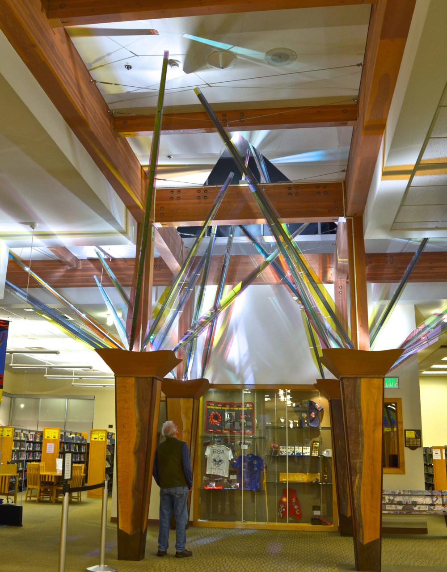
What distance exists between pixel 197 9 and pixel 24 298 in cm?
407

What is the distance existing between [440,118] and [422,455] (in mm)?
6388

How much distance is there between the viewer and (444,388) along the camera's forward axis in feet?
55.2

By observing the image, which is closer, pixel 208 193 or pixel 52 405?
pixel 208 193

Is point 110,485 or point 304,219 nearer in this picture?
point 304,219

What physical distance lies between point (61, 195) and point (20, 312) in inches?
76.4

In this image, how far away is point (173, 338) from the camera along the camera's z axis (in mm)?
6629

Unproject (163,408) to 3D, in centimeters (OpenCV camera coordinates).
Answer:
(-100, 206, 911)

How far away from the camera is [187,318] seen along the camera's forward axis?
23.3ft

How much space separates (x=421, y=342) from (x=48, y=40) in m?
5.40

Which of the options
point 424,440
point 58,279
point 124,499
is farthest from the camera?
point 424,440

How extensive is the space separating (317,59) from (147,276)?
344 centimetres

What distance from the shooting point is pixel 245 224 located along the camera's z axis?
7.56 metres

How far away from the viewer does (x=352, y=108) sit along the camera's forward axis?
5.68 m

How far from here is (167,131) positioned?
5984mm

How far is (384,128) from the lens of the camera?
16.6ft

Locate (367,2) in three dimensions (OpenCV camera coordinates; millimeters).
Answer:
(1102, -2174, 4148)

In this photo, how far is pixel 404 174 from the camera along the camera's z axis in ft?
16.5

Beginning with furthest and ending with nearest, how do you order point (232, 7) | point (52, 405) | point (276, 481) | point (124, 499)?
point (52, 405) → point (276, 481) → point (124, 499) → point (232, 7)

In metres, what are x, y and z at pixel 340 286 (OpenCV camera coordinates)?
(1.51, 0.01, 6.96)

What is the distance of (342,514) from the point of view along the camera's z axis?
760cm

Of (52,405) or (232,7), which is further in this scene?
(52,405)

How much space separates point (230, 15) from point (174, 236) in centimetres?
357
